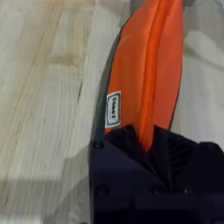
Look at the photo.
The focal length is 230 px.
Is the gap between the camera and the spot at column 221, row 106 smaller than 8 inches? Nope
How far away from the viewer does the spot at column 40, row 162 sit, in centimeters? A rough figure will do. 24 centimeters
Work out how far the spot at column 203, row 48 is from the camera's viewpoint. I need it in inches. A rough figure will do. 15 inches
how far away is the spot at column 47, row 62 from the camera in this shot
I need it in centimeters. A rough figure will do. 29 centimeters
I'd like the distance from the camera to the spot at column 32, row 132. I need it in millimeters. 246 millimeters
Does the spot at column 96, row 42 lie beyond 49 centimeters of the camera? Nope
